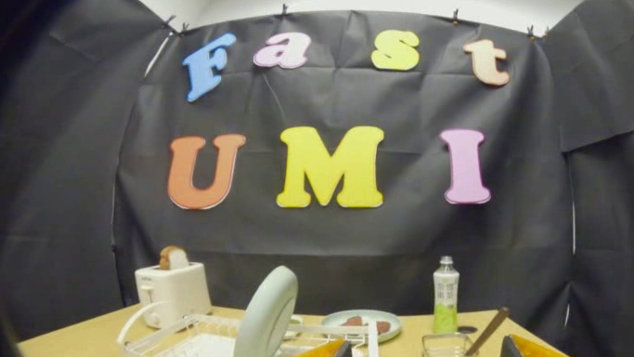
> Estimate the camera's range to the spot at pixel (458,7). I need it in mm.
1180
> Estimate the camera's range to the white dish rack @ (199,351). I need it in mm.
472
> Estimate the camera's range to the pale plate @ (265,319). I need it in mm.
354
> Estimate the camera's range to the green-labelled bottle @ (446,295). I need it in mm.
573
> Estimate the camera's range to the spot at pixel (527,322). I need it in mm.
746
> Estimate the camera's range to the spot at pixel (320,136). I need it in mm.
1054
